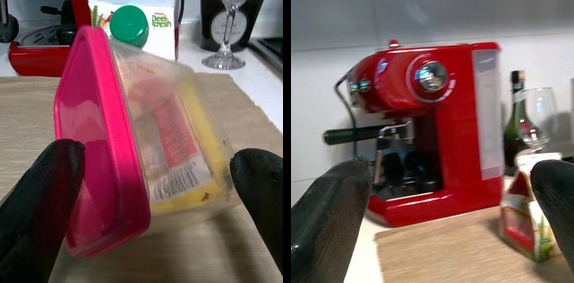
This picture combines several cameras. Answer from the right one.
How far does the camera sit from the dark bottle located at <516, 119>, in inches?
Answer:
22.9 inches.
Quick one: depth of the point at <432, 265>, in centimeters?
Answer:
29.9 centimeters.
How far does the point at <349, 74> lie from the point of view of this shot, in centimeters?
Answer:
43.9 centimeters.
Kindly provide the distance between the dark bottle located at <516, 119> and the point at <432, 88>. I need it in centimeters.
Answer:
26.9 centimeters.
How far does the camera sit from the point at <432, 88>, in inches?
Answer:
15.5 inches.
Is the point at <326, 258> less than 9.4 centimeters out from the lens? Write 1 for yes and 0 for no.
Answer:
1
